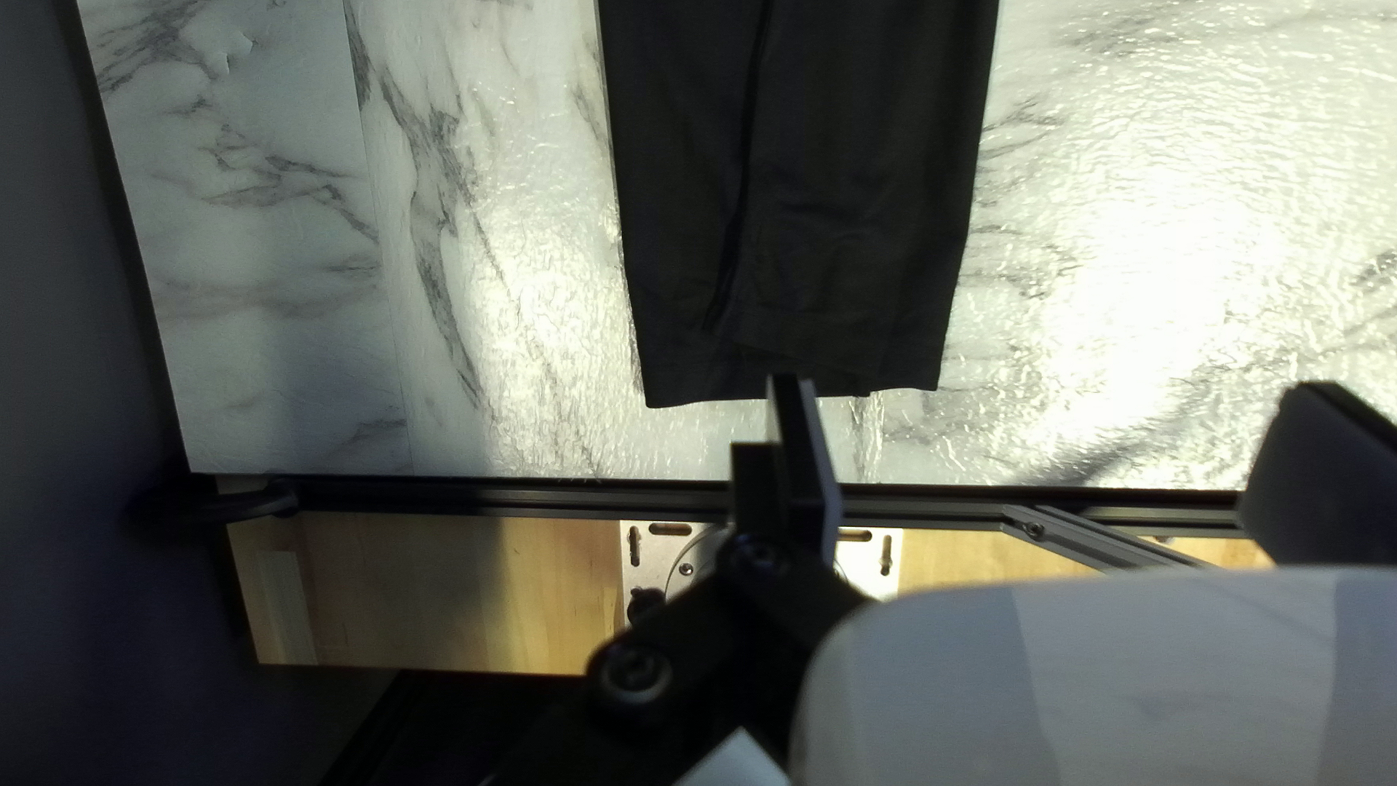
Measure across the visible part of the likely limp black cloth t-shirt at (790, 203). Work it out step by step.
Actual span: about 19.6 cm
Opposite edges: (619, 203), (970, 203)
Span in the image = 970 - 619 = 351 px
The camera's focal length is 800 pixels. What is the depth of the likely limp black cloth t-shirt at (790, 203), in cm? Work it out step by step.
Distance = focal length * actual span / span in the image = 800 * 19.6 / 351 = 44.7 cm
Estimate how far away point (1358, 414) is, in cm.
13.1
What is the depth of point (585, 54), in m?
0.439
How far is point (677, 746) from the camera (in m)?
0.099
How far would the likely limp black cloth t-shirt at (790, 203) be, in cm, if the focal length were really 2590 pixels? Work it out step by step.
Distance = focal length * actual span / span in the image = 2590 * 19.6 / 351 = 144.6 cm
